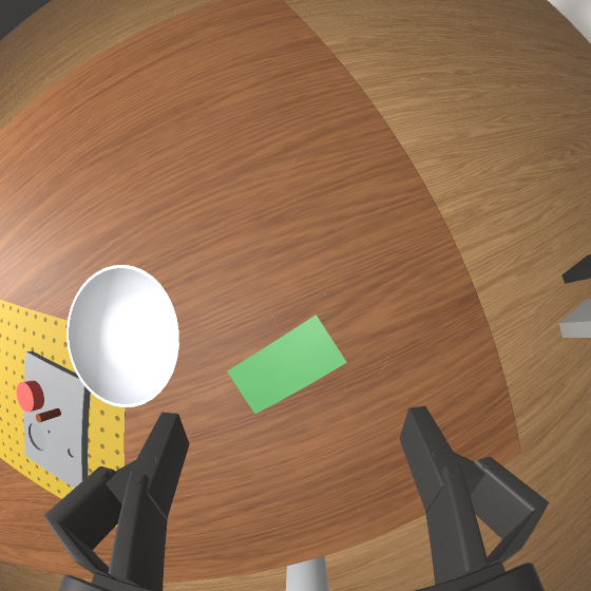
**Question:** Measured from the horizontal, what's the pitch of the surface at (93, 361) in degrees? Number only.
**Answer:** 47

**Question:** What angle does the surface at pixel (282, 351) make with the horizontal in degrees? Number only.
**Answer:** 13

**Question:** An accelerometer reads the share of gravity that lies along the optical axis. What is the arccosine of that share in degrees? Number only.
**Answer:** 6

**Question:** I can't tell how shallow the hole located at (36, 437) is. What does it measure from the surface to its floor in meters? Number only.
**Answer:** 0.004

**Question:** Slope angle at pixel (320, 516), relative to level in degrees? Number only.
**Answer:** 0

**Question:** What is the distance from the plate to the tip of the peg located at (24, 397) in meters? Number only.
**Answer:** 0.019

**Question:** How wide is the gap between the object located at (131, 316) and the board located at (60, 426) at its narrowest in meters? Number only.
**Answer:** 0.023

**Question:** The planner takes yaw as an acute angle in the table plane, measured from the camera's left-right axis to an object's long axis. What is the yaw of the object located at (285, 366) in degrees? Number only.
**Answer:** 33

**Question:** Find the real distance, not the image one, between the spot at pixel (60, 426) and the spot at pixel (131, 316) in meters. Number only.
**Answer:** 0.171

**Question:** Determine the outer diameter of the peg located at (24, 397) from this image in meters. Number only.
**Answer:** 0.036

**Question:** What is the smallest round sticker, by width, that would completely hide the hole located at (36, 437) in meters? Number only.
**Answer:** 0.037

